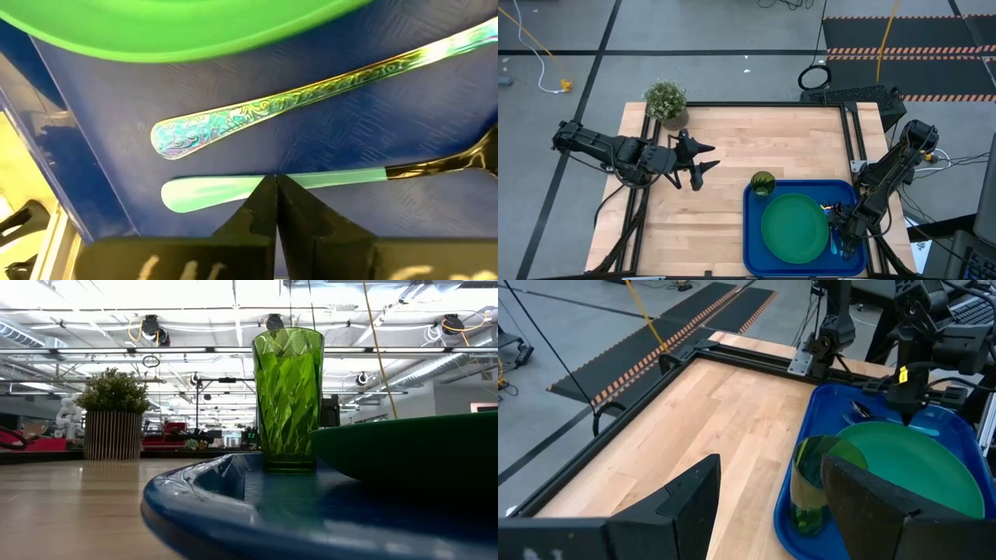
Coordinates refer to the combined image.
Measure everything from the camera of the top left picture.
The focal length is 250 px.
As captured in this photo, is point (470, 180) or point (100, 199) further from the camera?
point (100, 199)

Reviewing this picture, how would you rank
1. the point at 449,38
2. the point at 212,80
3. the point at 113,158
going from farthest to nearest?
the point at 113,158, the point at 212,80, the point at 449,38

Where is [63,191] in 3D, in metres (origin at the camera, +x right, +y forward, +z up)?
(-0.106, 0.142, -0.028)

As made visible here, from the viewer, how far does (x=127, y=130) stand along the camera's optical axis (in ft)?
0.43

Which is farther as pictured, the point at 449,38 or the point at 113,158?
the point at 113,158

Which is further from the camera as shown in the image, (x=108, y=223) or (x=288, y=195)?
(x=108, y=223)

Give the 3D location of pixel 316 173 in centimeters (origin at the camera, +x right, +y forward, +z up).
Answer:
(2.9, 11.0, -1.4)

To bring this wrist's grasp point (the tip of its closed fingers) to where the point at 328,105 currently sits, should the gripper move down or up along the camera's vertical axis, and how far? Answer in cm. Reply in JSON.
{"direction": "up", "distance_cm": 3.2}

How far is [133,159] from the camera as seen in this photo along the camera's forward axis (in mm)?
140

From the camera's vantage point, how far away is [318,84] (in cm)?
9.5

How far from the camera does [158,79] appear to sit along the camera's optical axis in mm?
113

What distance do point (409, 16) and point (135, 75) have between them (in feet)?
0.36

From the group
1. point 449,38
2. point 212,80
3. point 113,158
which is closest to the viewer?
point 449,38

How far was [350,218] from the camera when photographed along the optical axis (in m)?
0.11

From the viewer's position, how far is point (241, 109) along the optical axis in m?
0.11

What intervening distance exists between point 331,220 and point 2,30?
0.542 ft

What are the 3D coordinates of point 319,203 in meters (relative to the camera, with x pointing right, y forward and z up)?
(0.021, 0.076, -0.019)

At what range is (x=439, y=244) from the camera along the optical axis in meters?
0.03

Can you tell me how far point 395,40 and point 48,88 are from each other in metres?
0.16

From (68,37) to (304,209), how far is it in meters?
0.10

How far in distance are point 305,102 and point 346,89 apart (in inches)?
0.62

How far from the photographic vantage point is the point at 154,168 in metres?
0.14

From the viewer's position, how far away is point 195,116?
0.12 metres

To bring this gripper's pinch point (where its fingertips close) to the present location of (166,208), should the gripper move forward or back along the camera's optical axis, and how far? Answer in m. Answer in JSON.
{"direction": "forward", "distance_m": 0.040}

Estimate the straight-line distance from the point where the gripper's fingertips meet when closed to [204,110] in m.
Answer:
0.04

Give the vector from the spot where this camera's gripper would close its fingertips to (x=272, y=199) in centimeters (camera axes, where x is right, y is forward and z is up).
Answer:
(-0.4, -3.0, 0.0)

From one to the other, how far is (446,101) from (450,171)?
28 millimetres
